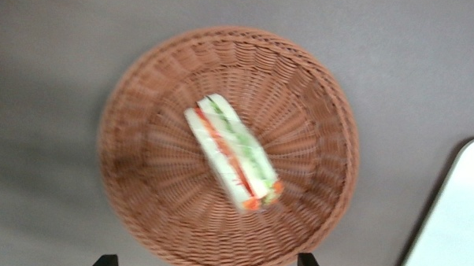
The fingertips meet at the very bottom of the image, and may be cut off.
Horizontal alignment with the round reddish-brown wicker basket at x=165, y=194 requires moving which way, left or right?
left
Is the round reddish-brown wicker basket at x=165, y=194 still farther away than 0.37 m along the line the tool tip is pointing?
no
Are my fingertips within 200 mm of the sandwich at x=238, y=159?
yes
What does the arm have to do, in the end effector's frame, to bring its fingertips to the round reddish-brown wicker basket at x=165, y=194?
left: 0.093 m, down: 0.037 m, forward: 0.231 m
